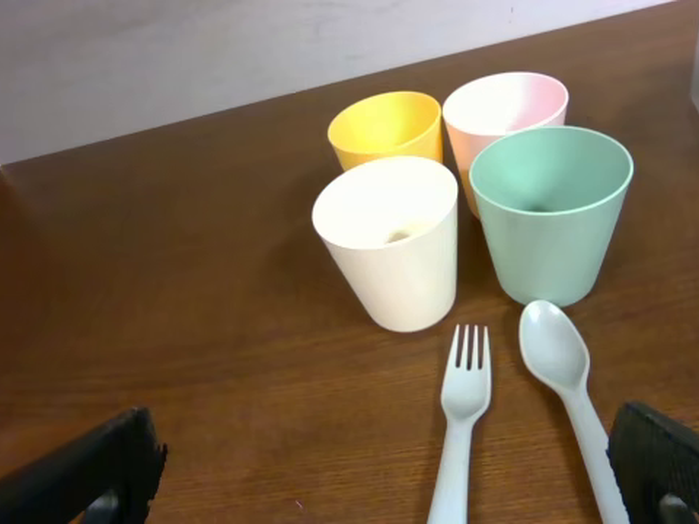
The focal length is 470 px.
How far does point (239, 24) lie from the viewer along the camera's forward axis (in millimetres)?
556

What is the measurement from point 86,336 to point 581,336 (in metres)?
0.350

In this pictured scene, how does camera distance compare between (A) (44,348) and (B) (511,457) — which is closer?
(B) (511,457)

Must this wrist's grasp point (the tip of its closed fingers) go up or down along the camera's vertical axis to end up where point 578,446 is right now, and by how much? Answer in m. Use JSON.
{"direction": "down", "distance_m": 0.052}

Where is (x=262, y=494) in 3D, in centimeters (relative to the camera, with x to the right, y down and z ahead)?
(-4.3, 11.8, 24.3)

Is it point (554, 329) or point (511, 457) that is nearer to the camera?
point (511, 457)

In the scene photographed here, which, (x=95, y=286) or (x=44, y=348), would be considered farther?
(x=95, y=286)

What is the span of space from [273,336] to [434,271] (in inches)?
5.02

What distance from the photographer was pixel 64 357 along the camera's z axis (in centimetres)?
36.4

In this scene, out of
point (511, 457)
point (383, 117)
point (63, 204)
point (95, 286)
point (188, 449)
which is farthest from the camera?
point (63, 204)

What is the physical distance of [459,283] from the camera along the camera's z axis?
30.2cm

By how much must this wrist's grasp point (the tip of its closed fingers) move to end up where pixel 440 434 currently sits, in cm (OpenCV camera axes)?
(3.9, 5.3, 14.1)

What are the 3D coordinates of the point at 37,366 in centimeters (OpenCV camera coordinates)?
(-22.9, 7.7, 36.6)

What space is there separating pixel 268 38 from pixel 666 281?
1.629ft

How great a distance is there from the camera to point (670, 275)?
259 millimetres

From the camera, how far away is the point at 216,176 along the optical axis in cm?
50.0

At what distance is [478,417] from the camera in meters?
0.229

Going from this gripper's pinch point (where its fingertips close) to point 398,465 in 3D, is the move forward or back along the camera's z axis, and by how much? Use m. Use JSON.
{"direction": "forward", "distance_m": 0.137}

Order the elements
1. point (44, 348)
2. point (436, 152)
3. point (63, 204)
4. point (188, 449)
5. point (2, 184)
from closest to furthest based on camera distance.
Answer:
1. point (188, 449)
2. point (436, 152)
3. point (44, 348)
4. point (63, 204)
5. point (2, 184)

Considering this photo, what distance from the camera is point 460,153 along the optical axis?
0.981 ft

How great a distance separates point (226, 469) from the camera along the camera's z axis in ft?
0.851

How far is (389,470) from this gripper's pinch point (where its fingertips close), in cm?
15.3

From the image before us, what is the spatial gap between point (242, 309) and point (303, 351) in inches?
2.69

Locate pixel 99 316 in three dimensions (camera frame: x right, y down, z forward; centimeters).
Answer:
(-19.5, 4.3, 38.8)

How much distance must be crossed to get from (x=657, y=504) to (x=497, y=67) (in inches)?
20.04

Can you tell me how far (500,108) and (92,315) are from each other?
1.144 feet

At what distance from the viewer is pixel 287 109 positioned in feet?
1.877
